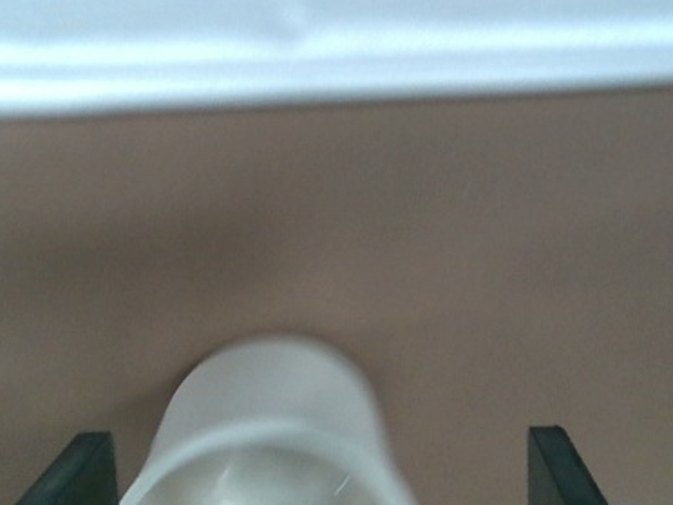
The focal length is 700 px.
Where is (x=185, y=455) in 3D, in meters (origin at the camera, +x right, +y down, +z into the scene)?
(-0.043, 0.058, 0.211)

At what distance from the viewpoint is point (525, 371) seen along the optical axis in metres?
0.297

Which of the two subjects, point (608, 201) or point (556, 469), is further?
point (608, 201)

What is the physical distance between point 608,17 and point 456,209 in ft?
0.317

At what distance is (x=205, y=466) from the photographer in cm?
28.9

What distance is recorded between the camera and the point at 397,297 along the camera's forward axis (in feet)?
0.943

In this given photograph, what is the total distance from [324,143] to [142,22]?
0.081 m

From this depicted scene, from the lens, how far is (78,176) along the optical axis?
27.1 centimetres

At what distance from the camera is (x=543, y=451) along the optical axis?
13.9 centimetres

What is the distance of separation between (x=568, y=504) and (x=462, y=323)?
0.171 metres

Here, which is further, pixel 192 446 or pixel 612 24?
pixel 612 24

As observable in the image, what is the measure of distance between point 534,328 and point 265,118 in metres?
0.140

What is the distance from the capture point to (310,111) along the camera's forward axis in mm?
269

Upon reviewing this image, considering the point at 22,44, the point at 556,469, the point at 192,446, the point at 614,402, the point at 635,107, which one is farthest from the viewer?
the point at 614,402

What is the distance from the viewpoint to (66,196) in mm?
272

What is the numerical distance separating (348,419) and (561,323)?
0.351 feet

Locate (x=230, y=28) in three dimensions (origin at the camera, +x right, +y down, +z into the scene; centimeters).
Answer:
(-3.9, -8.4, 25.6)

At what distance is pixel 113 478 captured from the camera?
15.6cm

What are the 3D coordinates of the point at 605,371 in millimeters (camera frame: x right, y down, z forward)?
(115, 51, 299)

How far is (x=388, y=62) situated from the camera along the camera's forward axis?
0.262 m

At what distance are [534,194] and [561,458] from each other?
164mm

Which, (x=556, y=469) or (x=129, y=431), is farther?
(x=129, y=431)

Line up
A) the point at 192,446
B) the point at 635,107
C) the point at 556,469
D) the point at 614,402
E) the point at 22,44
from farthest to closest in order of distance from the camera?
the point at 614,402
the point at 635,107
the point at 22,44
the point at 192,446
the point at 556,469
